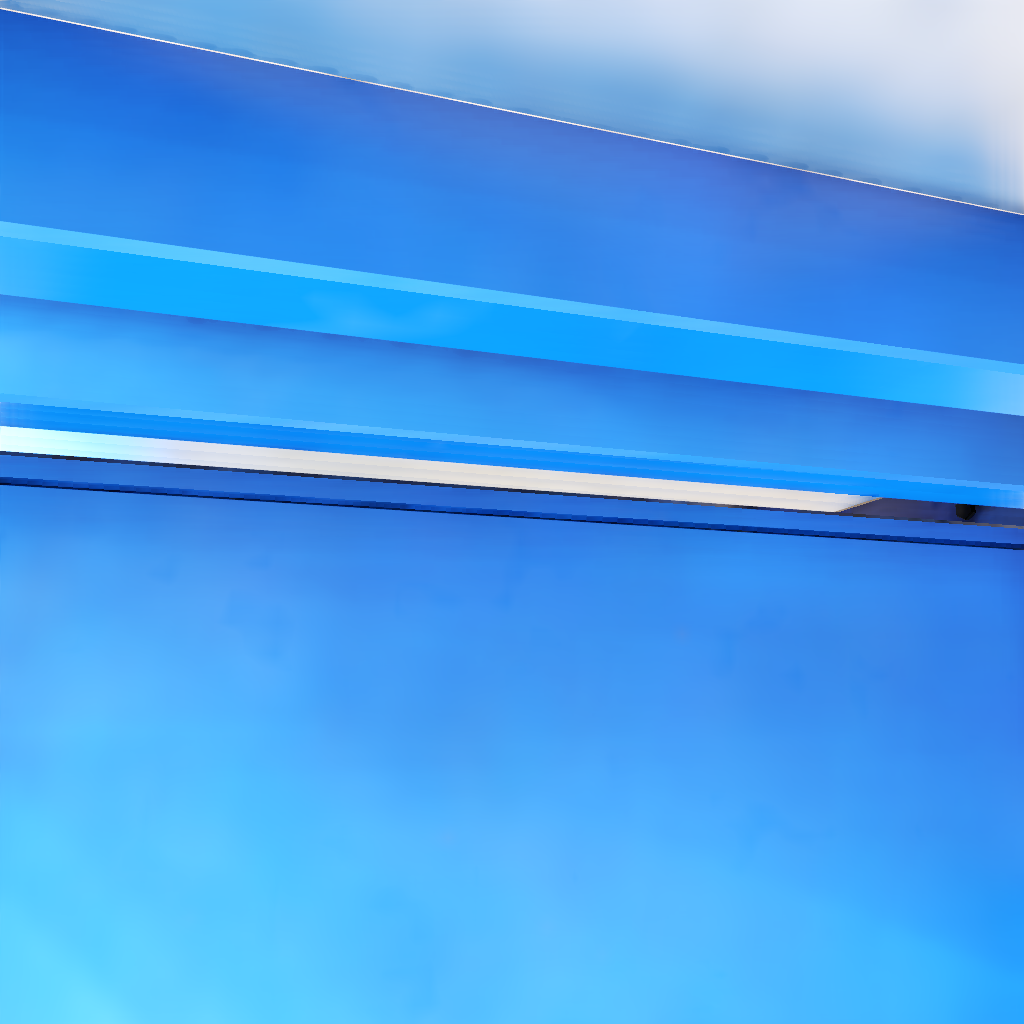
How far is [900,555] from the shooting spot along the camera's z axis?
0.379 m

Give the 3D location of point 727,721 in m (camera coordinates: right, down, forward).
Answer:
(0.091, 0.089, 0.338)

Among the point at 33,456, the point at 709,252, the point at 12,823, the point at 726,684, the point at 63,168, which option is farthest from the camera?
the point at 726,684

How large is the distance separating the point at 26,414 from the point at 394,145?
0.510 ft

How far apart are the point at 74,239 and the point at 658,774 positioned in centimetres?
27.5

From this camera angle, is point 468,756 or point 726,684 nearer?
point 468,756

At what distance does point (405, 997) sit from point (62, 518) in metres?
0.210

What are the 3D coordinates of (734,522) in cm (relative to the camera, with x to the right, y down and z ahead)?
(10.0, 0.5, 35.9)

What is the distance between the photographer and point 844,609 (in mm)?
365

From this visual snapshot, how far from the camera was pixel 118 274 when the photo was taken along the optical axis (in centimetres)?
16.5

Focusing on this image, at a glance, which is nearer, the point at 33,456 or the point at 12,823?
the point at 12,823

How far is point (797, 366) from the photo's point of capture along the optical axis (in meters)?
0.210

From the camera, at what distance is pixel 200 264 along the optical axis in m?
0.161

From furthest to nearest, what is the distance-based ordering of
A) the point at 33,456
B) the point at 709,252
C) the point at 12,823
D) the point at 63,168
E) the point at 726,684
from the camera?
the point at 726,684 → the point at 33,456 → the point at 12,823 → the point at 709,252 → the point at 63,168

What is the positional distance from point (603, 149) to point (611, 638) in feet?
0.653

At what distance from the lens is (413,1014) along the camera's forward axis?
282 millimetres

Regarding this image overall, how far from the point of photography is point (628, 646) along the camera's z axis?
1.092 ft

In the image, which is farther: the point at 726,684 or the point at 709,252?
the point at 726,684

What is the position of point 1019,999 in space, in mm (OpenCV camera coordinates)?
(221, 213, 347)

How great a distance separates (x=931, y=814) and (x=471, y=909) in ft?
0.692

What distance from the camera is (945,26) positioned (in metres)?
0.164

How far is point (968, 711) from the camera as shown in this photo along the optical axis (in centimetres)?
37.1

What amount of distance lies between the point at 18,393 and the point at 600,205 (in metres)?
0.181
